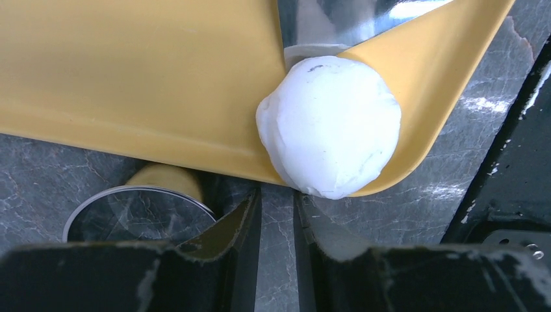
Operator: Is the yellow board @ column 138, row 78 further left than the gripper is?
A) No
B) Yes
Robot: B)
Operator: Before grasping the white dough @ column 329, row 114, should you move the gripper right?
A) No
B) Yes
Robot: B)
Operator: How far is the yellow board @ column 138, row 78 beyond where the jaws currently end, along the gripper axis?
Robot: 1.9 cm
